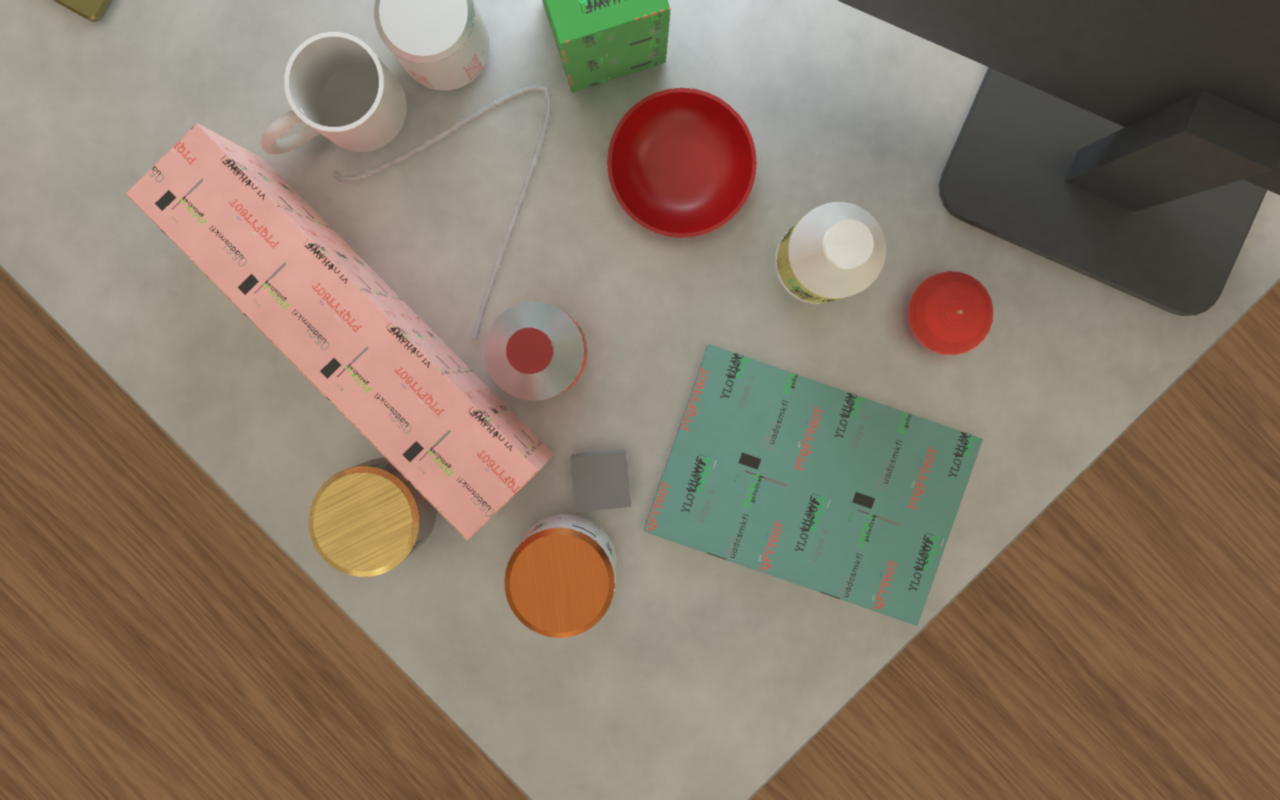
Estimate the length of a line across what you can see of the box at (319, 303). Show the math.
Actual size ≈ 30.0 cm
Edges: (169, 151), (510, 497)
Apparent size = √((510 − 169)² + (497 − 151)²) = 486 px
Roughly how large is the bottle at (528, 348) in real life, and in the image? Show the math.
Actual size ≈ 6.8 cm
Edges: (489, 329), (580, 374)
Apparent size = √((580 − 489)² + (374 − 329)²) = 102 px
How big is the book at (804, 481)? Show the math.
Actual size ≈ 20.9 cm
Edges: (675, 437), (949, 532)
Apparent size = √((949 − 675)² + (532 − 437)²) = 290 px
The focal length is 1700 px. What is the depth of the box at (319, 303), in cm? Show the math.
Depth = focal length × actual size / apparent size = 1700 × 30.0 / 486 = 104.9 cm
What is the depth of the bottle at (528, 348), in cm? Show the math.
Depth = focal length × actual size / apparent size = 1700 × 6.8 / 102 = 113.3 cm
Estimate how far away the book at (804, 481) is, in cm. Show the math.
Depth = focal length × actual size / apparent size = 1700 × 20.9 / 290 = 122.5 cm
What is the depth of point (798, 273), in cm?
110.4
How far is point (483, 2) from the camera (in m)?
1.23
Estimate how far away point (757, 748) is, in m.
1.24
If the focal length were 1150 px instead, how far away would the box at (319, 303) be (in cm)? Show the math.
Depth = focal length × actual size / apparent size = 1150 × 30.0 / 486 = 71.0 cm
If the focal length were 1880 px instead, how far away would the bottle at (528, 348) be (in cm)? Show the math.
Depth = focal length × actual size / apparent size = 1880 × 6.8 / 102 = 125.3 cm
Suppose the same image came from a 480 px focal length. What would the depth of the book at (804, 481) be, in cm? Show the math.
Depth = focal length × actual size / apparent size = 480 × 20.9 / 290 = 34.6 cm
